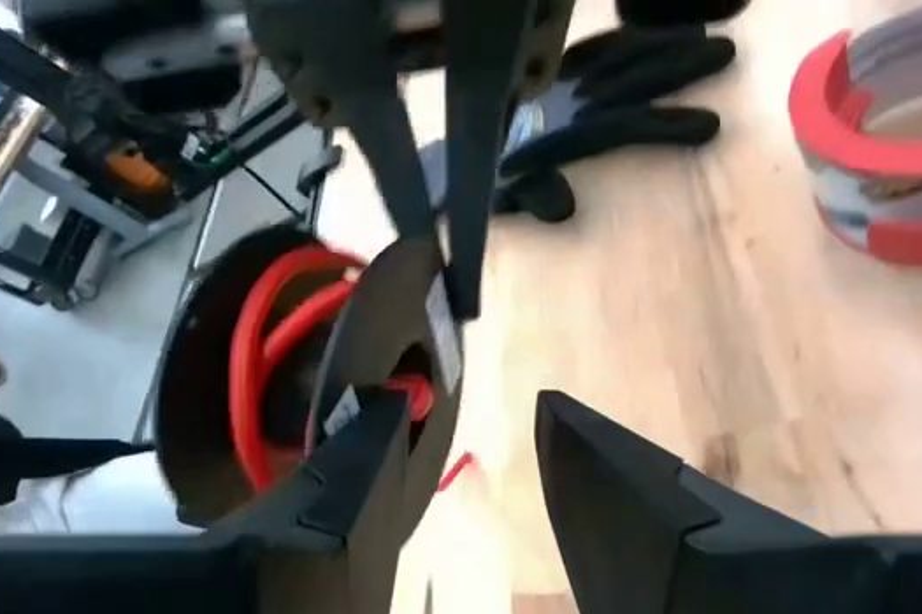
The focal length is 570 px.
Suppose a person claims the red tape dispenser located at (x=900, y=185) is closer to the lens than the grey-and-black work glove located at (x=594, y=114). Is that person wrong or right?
right
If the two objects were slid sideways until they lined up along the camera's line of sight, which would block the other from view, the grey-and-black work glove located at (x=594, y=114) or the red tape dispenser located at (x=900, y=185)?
the red tape dispenser
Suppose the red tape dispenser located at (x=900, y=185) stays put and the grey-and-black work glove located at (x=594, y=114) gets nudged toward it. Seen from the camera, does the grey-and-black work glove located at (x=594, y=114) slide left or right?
right
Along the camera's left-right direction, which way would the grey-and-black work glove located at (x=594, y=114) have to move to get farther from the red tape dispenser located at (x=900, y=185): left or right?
left
